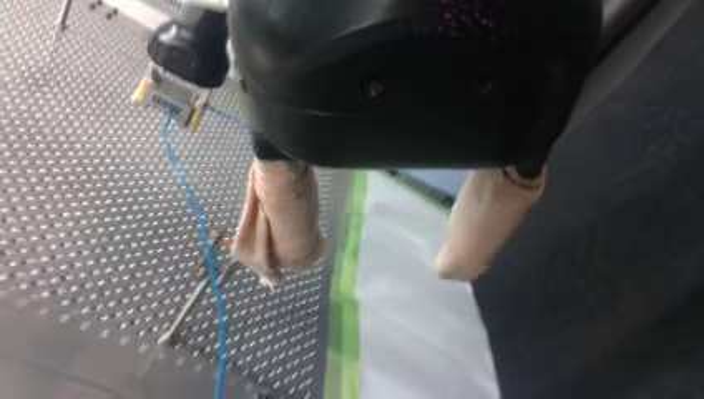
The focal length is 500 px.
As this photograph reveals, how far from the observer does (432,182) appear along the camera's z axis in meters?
1.190

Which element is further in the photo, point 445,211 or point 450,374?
point 445,211

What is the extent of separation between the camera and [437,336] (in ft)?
2.733

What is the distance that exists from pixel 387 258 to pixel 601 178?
40.4cm

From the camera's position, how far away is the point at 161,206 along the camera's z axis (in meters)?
0.675

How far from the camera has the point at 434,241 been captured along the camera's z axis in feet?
3.475

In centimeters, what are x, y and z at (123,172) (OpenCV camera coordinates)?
(-31.4, -5.8, 68.0)

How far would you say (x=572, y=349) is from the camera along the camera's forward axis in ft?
2.567

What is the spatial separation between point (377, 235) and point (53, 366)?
0.583 metres

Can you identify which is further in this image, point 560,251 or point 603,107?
point 603,107

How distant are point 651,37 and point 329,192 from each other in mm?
709

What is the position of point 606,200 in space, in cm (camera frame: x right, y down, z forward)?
(42.6, -2.6, 86.7)

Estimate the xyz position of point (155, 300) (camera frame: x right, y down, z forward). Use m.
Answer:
(-0.228, 0.095, 0.570)

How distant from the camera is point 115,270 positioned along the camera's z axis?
56.9 cm

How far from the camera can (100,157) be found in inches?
26.59

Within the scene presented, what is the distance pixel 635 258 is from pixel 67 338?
0.761 meters

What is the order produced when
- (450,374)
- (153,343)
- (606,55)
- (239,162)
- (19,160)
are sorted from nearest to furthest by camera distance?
(153,343) → (19,160) → (450,374) → (239,162) → (606,55)

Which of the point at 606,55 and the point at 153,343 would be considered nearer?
the point at 153,343

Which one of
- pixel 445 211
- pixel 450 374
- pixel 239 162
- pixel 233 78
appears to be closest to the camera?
pixel 450 374

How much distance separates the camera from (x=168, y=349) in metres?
0.536

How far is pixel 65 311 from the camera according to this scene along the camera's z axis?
1.649 ft

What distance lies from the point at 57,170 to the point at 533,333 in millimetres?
752

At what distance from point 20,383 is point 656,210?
33.19 inches
